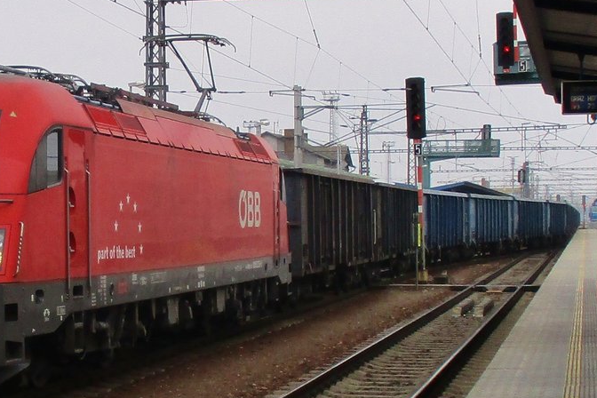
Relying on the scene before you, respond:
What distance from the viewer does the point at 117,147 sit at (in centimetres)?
1187

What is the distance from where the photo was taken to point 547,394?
10350mm

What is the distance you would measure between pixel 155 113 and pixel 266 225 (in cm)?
489

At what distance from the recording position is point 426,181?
3015 inches

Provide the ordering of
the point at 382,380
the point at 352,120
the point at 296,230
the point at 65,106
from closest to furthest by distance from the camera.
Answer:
1. the point at 65,106
2. the point at 382,380
3. the point at 296,230
4. the point at 352,120

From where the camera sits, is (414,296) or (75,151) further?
(414,296)

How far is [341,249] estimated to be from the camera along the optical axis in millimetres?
24612

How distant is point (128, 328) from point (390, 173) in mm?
63272

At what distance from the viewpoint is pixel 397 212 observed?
31597 millimetres

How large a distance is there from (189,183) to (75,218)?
3.59 metres

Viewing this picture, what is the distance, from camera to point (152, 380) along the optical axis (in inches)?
497

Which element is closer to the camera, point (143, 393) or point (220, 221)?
point (143, 393)

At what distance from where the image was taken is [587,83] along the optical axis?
17069 millimetres

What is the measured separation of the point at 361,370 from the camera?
1362cm

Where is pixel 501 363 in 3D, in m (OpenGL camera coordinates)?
(2.31, -1.88, -12.62)

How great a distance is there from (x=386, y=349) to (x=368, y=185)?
12.5m

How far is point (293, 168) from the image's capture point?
840 inches

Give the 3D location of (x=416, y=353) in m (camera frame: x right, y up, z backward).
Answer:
(1.62, -2.12, -15.23)

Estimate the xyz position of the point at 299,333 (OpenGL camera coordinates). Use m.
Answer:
(0.02, -2.19, -17.95)

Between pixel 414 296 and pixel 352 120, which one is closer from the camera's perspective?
pixel 414 296

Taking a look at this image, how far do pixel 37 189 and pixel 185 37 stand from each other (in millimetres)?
9948

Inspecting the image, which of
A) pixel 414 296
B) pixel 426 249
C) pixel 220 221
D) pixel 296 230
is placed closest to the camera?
pixel 220 221

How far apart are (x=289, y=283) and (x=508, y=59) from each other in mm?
5810
